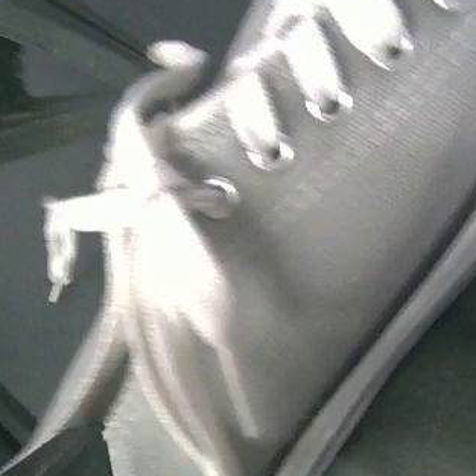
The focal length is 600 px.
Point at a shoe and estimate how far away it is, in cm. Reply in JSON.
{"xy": [441, 37], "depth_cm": 12.1}
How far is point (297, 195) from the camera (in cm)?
13.1
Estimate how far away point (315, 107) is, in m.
0.126
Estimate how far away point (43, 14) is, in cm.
16.4
